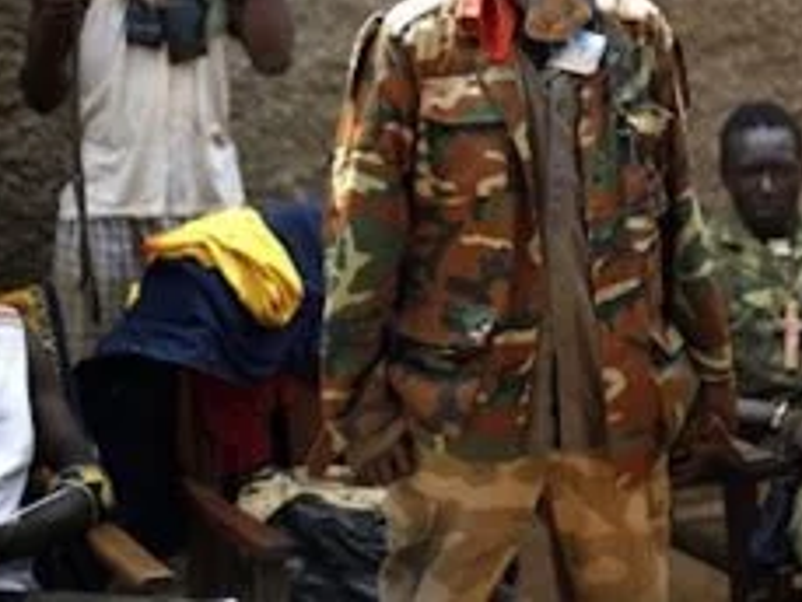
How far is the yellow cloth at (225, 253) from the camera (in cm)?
482.0
